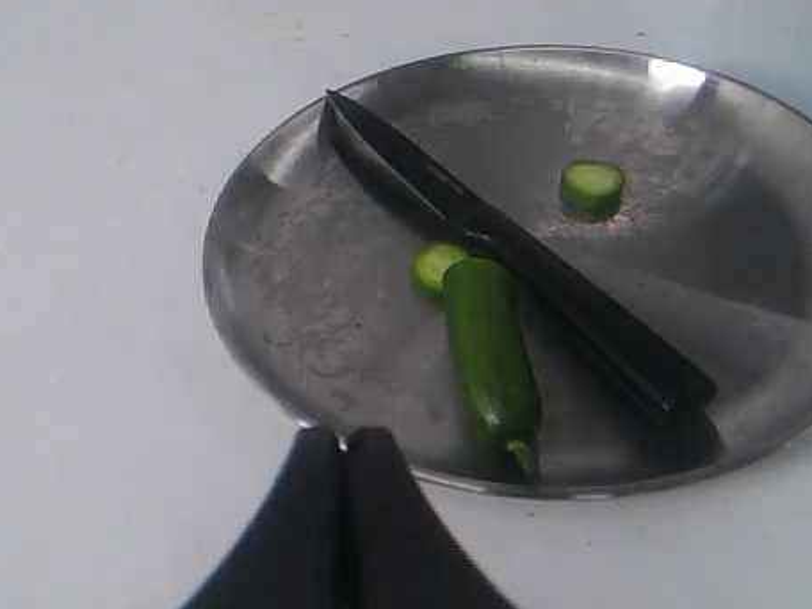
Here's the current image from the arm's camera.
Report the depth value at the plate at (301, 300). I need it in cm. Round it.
Around 33 cm
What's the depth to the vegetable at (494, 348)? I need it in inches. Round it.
Around 11 in
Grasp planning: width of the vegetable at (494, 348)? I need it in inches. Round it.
Around 1 in
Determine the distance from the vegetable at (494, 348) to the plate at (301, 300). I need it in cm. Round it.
Around 8 cm
